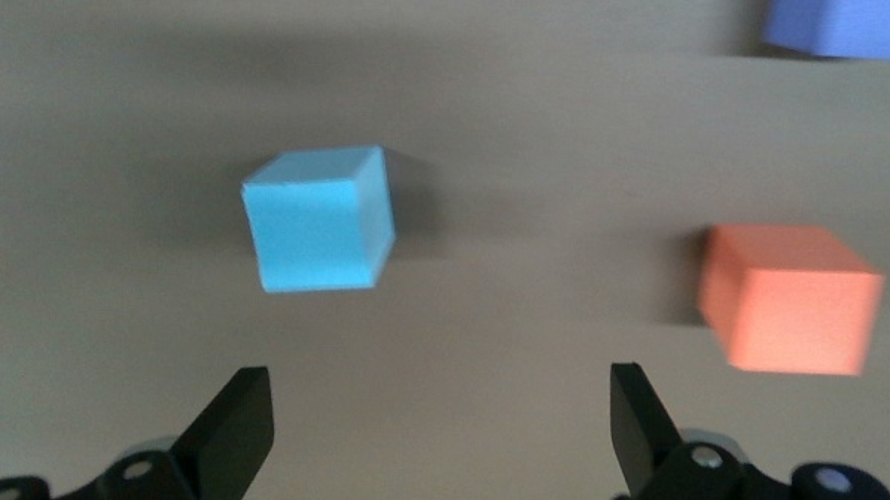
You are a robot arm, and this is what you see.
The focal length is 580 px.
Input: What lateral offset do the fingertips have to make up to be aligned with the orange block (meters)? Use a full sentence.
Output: The sideways correction needed to align the end effector with the orange block is 0.168 metres right.
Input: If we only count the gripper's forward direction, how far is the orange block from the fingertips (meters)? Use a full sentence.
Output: The gripper's remaining advance to be level with the orange block is 0.123 metres.
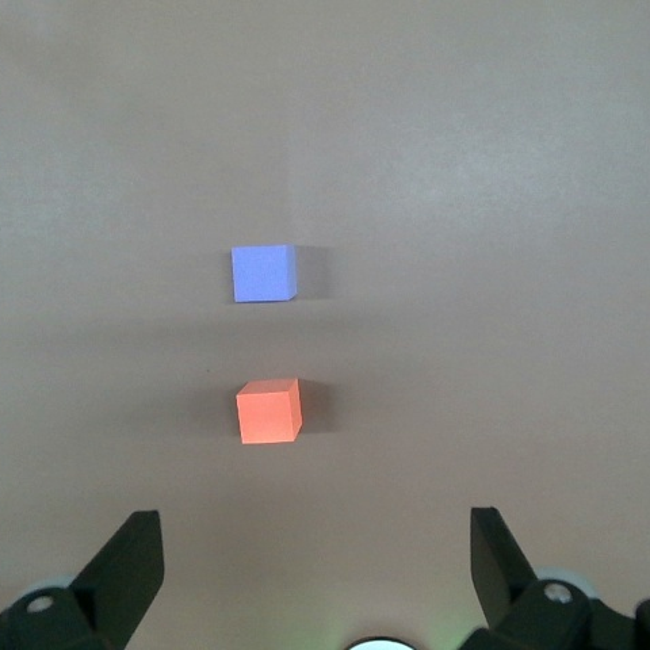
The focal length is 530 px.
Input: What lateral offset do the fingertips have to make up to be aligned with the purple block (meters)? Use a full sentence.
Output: The sideways correction needed to align the end effector with the purple block is 0.083 metres left.
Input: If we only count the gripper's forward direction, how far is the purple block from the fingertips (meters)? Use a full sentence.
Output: The gripper's remaining advance to be level with the purple block is 0.422 metres.
